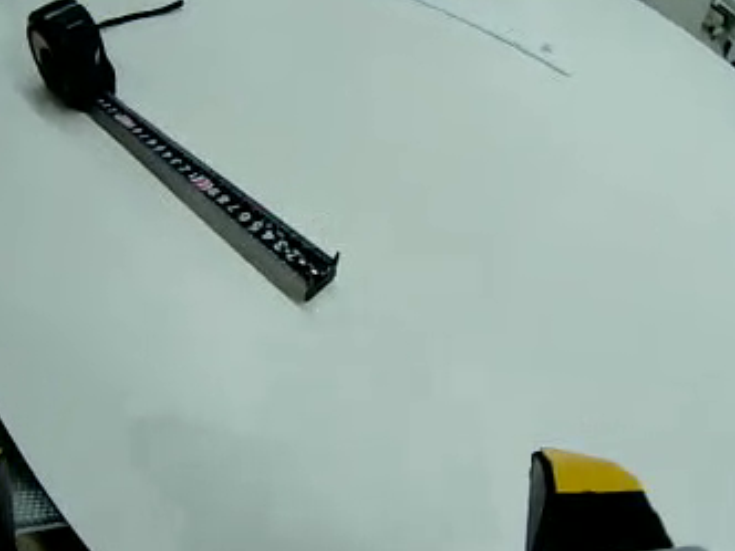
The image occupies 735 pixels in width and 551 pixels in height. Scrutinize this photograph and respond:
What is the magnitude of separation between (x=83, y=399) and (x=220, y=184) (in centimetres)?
15.3

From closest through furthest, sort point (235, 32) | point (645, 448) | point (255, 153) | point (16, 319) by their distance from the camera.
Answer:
point (16, 319), point (645, 448), point (255, 153), point (235, 32)

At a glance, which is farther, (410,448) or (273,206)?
(273,206)

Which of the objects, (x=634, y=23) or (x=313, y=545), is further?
(x=634, y=23)

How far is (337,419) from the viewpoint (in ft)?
0.74

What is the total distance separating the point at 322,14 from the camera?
45.0 centimetres

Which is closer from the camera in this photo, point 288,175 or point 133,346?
point 133,346

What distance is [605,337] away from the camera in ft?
0.92

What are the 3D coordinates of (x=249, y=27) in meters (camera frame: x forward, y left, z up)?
(0.414, 0.111, 0.250)

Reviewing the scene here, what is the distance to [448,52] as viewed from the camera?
44.0cm

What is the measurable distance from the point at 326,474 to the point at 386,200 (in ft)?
0.58

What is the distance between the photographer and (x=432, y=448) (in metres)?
0.23

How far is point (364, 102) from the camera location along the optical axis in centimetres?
36.6

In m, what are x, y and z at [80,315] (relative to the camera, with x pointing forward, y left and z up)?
(0.226, 0.158, -0.025)

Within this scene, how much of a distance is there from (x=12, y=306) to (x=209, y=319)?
12.3 centimetres

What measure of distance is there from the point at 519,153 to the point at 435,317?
179 mm

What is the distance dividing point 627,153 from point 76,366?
0.49 meters

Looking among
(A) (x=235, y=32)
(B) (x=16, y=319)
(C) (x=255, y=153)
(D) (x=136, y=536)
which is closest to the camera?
(D) (x=136, y=536)

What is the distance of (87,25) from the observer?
27.3 cm

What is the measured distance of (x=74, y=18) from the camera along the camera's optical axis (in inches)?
10.42

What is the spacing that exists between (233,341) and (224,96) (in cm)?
21.5

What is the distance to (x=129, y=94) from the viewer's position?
1.088ft

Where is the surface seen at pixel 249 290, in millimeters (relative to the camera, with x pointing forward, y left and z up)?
(255, 66, -9)
